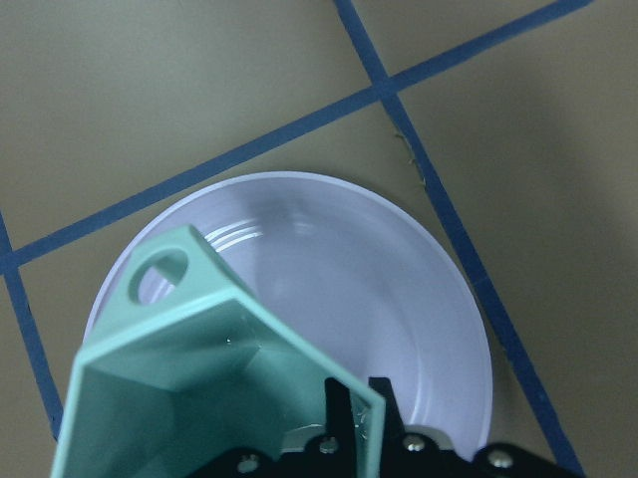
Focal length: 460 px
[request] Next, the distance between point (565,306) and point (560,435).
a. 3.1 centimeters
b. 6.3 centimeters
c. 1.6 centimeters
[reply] b. 6.3 centimeters
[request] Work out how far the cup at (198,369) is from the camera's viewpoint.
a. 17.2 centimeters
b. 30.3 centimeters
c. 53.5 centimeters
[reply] a. 17.2 centimeters
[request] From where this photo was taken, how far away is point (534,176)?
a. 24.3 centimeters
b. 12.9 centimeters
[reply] a. 24.3 centimeters
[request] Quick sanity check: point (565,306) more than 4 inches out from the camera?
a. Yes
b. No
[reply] a. Yes
